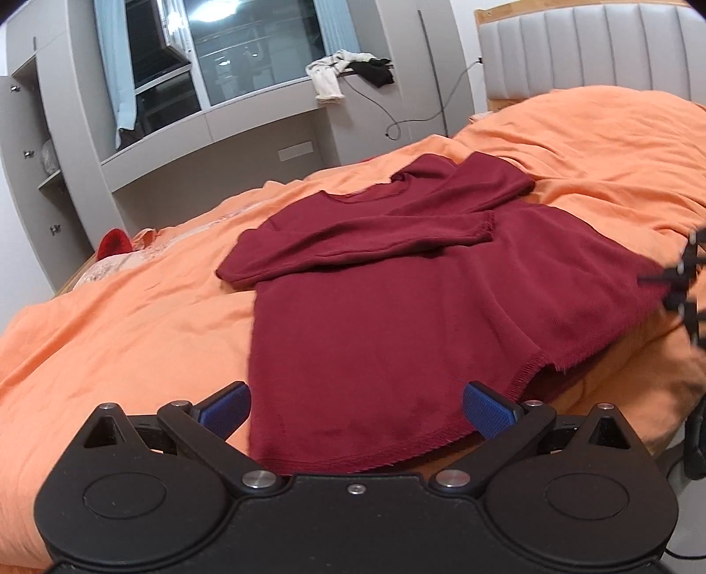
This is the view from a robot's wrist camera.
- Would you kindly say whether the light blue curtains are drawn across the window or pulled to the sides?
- The light blue curtains are pulled to the sides of the window.
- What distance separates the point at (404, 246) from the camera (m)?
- 0.346 metres
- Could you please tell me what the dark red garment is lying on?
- The dark red garment is lying on the orange bedcover.
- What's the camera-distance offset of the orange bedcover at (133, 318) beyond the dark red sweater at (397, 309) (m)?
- 0.128 metres
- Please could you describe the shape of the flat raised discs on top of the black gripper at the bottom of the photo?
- The raised discs on the gripper are round.
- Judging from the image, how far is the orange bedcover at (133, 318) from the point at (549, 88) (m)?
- 1.609 metres
